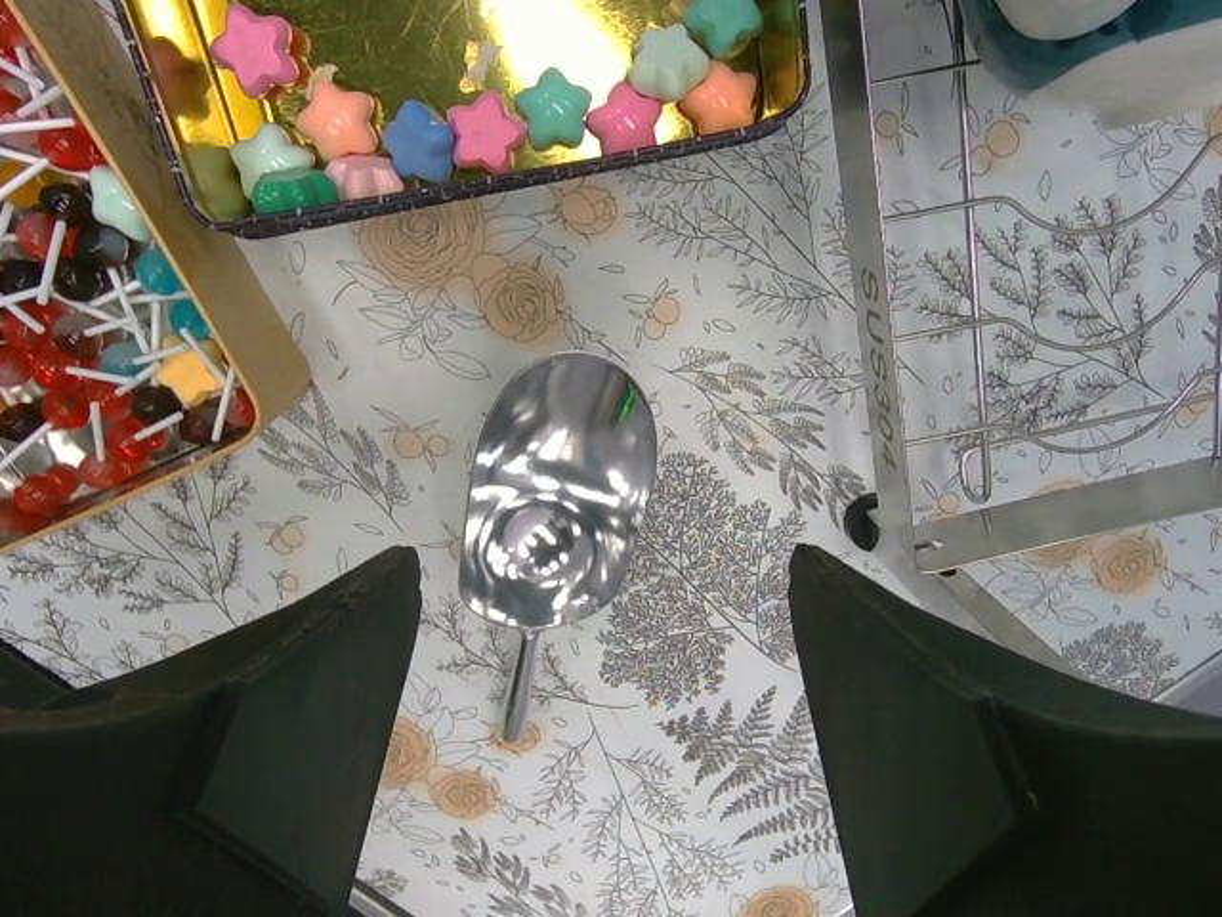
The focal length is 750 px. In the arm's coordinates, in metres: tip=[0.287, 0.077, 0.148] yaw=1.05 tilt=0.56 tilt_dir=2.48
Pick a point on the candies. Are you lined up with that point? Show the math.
Candies: pixel (487, 128)
Spot straight below the gripper: (585, 450)
Offset right in the image ≈ -0.027 m
Offset up in the image ≈ 0.092 m
Image right, in the arm's axes = (cos(yaw), sin(yaw)) = (cos(1.05), sin(1.05)) = (0.498, 0.867)
Image up, in the arm's axes = (-sin(yaw), cos(yaw)) = (-0.867, 0.498)
Move = offset right · image right + offset up · image up = -0.027 · (0.498, 0.867) + 0.092 · (-0.867, 0.498) = (-0.093, 0.022) m
New position = tip + move = (0.287, 0.077) + (-0.093, 0.022) = (0.194, 0.099) m
Distance to move = √((-0.093)² + 0.022²) = 0.096 m
Lined up (within 0.02 m)? 0.096 ≥ 0.02, so no
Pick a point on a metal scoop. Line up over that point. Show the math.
Metal scoop: pixel (558, 488)
Spot straight below the gripper: (585, 450)
Offset right in the image ≈ -0.008 m
Offset up in the image ≈ -0.014 m
Image right, in the arm's axes = (cos(yaw), sin(yaw)) = (cos(1.05), sin(1.05)) = (0.498, 0.867)
Image up, in the arm's axes = (-sin(yaw), cos(yaw)) = (-0.867, 0.498)
Move = offset right · image right + offset up · image up = -0.008 · (0.498, 0.867) + (-0.014) · (-0.867, 0.498) = (0.008, -0.014) m
New position = tip + move = (0.287, 0.077) + (0.008, -0.014) = (0.295, 0.063) m
Distance to move = √(0.008² + (-0.014)²) = 0.016 m
Lined up already (within 0.02 m)? 0.016 < 0.02, so yes
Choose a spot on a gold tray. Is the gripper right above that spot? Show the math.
Gold tray: pixel (478, 39)
Spot straight below the gripper: (585, 450)
Offset right in the image ≈ -0.030 m
Offset up in the image ≈ 0.119 m
Image right, in the arm's axes = (cos(yaw), sin(yaw)) = (cos(1.05), sin(1.05)) = (0.498, 0.867)
Image up, in the arm's axes = (-sin(yaw), cos(yaw)) = (-0.867, 0.498)
Move = offset right · image right + offset up · image up = -0.030 · (0.498, 0.867) + 0.119 · (-0.867, 0.498) = (-0.118, 0.033) m
New position = tip + move = (0.287, 0.077) + (-0.118, 0.033) = (0.169, 0.110) m
Distance to move = √((-0.118)² + 0.033²) = 0.123 m
Lined up (within 0.02 m)? 0.123 ≥ 0.02, so no
